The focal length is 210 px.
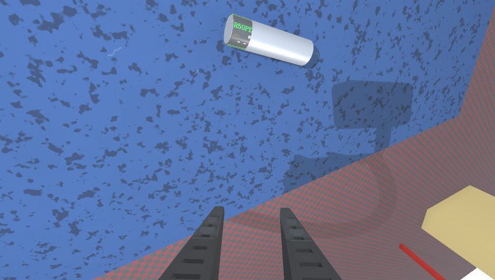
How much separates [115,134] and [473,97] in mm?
2133

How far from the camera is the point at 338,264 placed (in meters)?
1.732

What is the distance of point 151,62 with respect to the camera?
153 mm

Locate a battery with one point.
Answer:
[266, 40]

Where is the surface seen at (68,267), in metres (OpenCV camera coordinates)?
(-0.162, 0.116, 0.194)

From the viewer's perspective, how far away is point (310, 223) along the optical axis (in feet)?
4.446

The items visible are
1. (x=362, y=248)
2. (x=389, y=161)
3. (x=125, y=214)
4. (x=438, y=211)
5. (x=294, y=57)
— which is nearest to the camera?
(x=294, y=57)

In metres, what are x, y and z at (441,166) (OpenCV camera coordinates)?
(1.550, 0.212, 1.704)

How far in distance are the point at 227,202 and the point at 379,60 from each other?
0.225 m

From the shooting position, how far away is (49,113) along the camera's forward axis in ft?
0.468

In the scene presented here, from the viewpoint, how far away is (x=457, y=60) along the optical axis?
27.9cm

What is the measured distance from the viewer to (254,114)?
0.200m

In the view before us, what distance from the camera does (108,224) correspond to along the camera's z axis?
19.1 cm

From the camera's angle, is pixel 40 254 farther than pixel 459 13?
No

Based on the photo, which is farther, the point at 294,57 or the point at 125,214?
the point at 125,214

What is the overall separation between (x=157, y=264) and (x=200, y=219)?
3.345ft

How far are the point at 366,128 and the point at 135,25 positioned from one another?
0.866 ft

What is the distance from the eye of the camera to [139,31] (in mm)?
143
